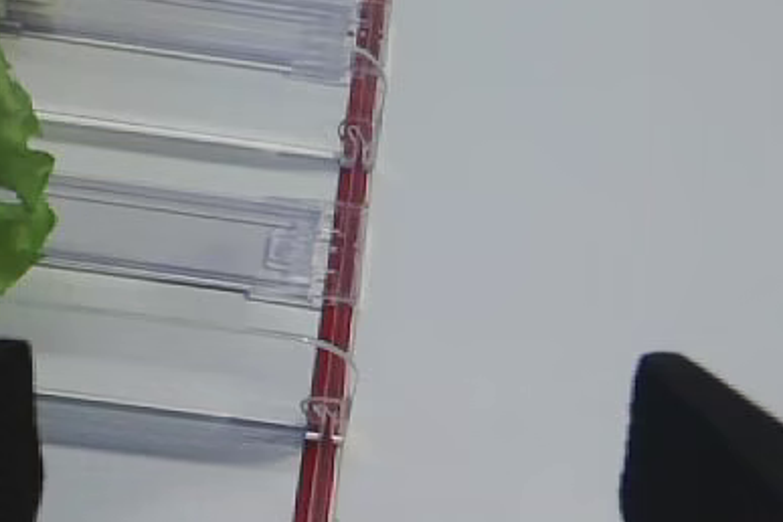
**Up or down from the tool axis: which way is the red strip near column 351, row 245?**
Down

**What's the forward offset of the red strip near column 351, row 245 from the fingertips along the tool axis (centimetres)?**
20.3 centimetres

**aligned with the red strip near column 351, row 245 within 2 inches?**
No

